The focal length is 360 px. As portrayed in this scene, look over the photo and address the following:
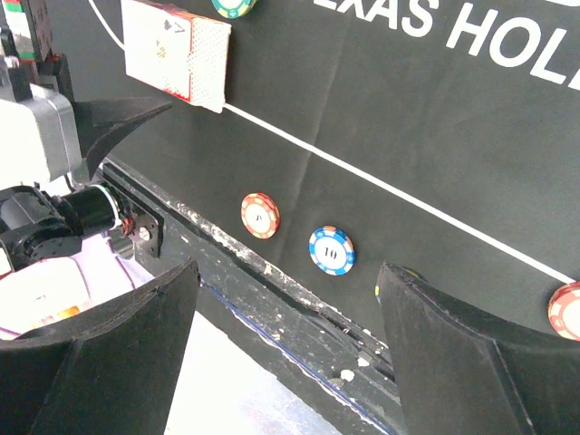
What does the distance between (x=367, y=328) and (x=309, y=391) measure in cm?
13.6

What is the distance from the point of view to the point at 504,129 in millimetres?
198

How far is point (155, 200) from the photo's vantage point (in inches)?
17.60

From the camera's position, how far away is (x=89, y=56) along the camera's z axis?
39.9cm

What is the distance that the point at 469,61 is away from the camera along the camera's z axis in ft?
0.641

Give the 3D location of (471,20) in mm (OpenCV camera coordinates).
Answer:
(97, -107, 188)

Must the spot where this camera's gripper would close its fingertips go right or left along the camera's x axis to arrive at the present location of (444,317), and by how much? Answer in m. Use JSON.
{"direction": "right", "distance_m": 0.039}

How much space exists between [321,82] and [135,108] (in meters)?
0.162

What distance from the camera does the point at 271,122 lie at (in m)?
0.289

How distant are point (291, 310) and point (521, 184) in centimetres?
24.2

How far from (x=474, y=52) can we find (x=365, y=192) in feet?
0.362

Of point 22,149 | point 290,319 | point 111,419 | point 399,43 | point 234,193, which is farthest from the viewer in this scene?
point 290,319

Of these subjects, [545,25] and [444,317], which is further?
[545,25]

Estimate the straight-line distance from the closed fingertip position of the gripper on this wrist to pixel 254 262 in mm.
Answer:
251

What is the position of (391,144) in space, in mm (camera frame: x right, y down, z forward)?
(68, -52, 239)

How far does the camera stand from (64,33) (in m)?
0.408

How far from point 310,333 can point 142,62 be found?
0.306m

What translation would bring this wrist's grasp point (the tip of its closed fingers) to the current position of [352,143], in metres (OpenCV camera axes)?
(0.046, -0.075, 0.106)

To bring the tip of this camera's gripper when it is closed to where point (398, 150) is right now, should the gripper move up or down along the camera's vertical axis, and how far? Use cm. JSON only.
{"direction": "up", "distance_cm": 6.7}

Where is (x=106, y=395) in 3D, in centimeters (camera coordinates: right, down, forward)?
(-3.9, 3.7, 7.5)

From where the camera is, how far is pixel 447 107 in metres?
0.211

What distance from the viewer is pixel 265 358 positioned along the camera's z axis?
1.392ft

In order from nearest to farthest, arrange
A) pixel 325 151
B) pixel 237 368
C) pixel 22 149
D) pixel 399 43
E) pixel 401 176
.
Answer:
pixel 22 149 → pixel 399 43 → pixel 401 176 → pixel 325 151 → pixel 237 368

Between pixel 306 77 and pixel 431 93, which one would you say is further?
pixel 306 77

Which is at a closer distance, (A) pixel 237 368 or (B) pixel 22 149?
(B) pixel 22 149

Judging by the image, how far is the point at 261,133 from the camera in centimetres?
29.9
